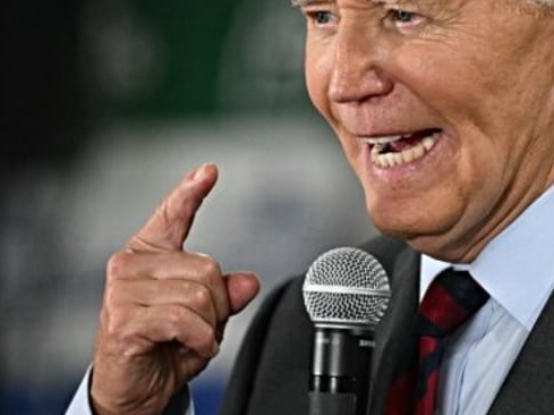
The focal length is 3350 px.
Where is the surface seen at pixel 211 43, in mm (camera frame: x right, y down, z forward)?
(-132, -328, 6715)

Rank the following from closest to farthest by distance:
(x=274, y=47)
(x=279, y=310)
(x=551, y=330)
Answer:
(x=551, y=330), (x=279, y=310), (x=274, y=47)

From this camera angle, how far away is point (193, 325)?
418 cm

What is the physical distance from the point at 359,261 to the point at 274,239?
2751 mm

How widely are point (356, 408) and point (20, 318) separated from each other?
10.0 ft

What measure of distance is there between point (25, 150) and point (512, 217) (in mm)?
2412

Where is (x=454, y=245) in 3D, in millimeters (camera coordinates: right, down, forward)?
(237, 51, 4458)

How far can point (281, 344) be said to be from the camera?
506 centimetres

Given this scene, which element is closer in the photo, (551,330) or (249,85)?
(551,330)

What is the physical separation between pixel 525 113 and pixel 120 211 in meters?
2.48

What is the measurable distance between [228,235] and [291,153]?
0.21 m

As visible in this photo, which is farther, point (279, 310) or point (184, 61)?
point (184, 61)

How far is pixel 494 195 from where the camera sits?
4.32 meters

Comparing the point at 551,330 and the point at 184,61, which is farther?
the point at 184,61

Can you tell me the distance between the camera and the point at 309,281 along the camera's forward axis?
3.84 m

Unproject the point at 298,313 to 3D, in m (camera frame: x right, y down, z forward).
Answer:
(0.03, 0.16, 5.09)

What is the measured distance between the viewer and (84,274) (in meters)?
6.69

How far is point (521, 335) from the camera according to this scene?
14.4 ft

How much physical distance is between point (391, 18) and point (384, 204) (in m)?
0.24

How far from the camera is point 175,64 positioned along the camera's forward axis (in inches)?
265

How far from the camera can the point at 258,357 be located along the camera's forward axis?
511 centimetres

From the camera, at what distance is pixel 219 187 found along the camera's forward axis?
6645mm

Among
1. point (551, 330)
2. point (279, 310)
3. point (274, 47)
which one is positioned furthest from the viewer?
point (274, 47)
